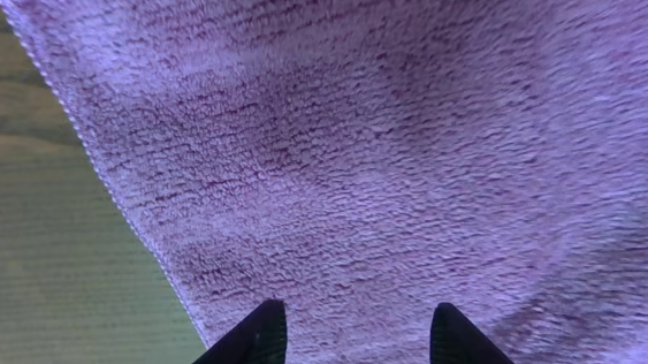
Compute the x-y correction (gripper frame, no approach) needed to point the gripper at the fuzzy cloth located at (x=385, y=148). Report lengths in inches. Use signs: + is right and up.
[0.4, 1.1]
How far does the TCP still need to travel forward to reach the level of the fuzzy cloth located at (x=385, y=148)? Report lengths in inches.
2.1
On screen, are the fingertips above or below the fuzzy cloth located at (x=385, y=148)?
below
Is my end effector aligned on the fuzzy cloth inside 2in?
yes
